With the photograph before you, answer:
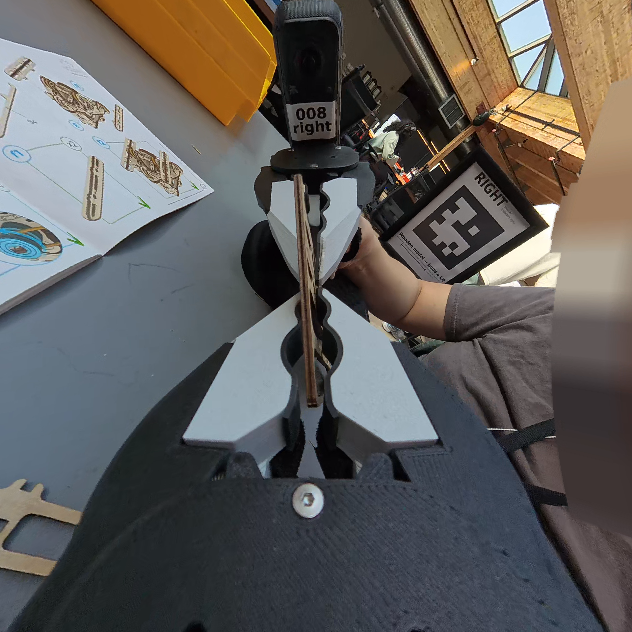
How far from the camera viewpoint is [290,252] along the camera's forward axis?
155mm

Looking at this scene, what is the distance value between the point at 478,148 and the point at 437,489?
744 mm

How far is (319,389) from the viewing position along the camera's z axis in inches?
8.89

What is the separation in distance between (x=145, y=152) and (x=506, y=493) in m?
0.30

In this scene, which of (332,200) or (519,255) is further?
(519,255)

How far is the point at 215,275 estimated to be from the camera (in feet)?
0.70

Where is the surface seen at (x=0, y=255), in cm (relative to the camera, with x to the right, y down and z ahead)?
(-13.6, -2.6, 11.4)

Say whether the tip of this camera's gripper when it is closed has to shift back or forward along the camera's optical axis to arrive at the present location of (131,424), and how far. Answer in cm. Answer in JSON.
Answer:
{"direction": "back", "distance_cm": 2.9}

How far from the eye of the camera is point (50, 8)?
23.4cm

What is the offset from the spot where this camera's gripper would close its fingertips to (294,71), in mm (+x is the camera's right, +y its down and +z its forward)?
(-15, -157, 33)

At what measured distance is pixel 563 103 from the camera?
4.61m

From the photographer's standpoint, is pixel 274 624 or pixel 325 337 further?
pixel 325 337

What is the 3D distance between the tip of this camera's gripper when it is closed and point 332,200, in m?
0.07

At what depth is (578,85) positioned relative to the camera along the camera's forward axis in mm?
3124

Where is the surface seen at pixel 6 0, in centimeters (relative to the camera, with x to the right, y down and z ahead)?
(-23.4, -23.9, 20.1)

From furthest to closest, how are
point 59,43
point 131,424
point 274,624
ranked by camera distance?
point 59,43 > point 131,424 > point 274,624

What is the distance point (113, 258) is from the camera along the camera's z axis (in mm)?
159

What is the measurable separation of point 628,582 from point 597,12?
498.3 cm

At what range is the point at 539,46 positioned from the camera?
182.77 inches

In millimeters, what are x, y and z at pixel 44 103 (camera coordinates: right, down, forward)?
(-173, -135, 169)

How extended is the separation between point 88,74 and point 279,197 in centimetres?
21.0

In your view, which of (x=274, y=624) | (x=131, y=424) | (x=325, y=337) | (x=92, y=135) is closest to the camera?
(x=274, y=624)

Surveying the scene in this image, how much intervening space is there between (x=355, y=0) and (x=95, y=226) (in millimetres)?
7383

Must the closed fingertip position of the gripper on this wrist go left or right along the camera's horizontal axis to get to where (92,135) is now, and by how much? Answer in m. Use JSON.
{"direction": "left", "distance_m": 0.155}

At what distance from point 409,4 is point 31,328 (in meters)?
7.64

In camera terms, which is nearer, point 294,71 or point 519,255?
point 294,71

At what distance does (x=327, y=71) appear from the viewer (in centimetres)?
18.6
